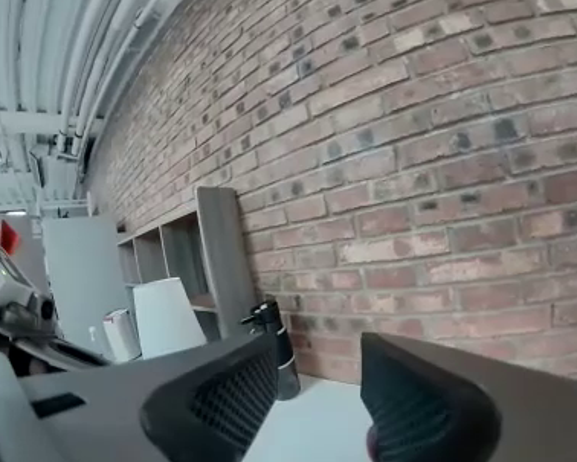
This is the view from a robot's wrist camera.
Operator: Find the depth of the spot at pixel column 399, row 179. Use millimetres. Digits only.
Robot: 407
Operator: Find out if the spot at pixel column 492, row 291 is farther than 190 millimetres from the camera
Robot: yep
Operator: How far into the scene is the spot at pixel column 254, row 101, counting from the camera? Use millimetres. Digits only.
Robot: 622
Operator: Which is closest to the camera between the spot at pixel column 345, row 37 and the spot at pixel column 394, row 417?
Robot: spot at pixel column 394, row 417
Operator: What's the range from the camera to the spot at pixel column 270, row 34? Use millimetres. Digits only.
Robot: 559
Operator: What depth would a depth sensor at the camera report for the spot at pixel column 478, row 112? Use millimetres. Digits only.
Robot: 298
Operator: Between the spot at pixel column 345, row 37 and the spot at pixel column 478, row 112, how far is it? Use millimetres. Digits only.
Robot: 345
